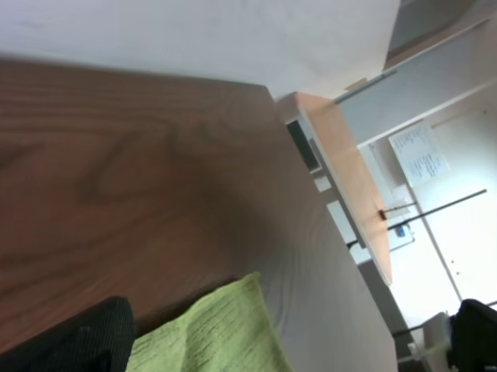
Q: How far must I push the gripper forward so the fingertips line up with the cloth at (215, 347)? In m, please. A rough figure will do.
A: 0.15 m or so.
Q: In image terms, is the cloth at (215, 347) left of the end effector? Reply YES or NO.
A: YES
